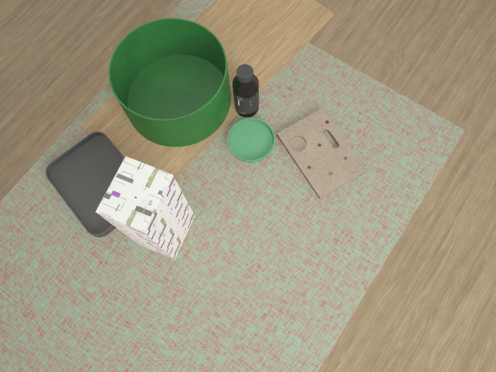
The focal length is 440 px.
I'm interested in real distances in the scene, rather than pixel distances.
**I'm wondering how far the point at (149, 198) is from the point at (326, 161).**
37.8cm

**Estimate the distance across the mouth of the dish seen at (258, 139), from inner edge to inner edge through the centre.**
8.8cm

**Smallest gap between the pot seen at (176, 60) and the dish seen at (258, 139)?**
2.5cm

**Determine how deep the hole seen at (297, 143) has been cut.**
0.6cm

